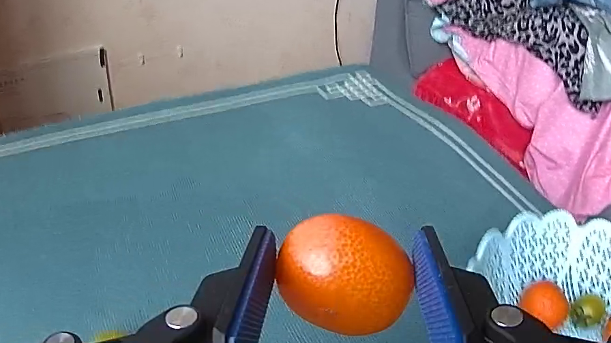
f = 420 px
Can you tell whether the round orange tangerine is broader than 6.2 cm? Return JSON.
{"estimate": false}

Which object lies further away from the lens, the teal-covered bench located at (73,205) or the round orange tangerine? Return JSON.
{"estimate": "teal-covered bench"}

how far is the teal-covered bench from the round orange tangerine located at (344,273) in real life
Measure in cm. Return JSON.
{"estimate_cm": 29.9}

